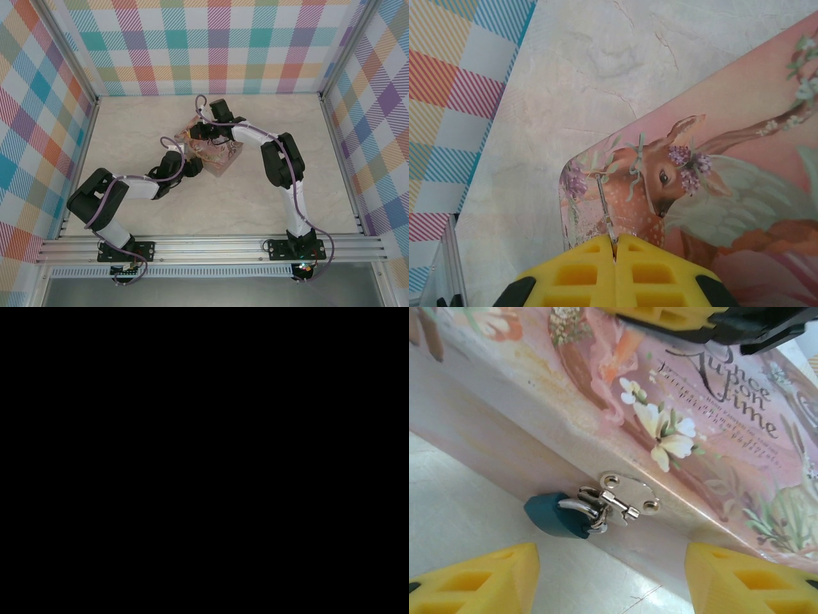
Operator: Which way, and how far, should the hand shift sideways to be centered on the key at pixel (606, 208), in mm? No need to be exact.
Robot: left by 4 millimetres
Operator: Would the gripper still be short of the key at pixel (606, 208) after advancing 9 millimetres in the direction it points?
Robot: yes
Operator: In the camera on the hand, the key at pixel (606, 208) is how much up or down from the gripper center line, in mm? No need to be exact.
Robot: up by 2 millimetres
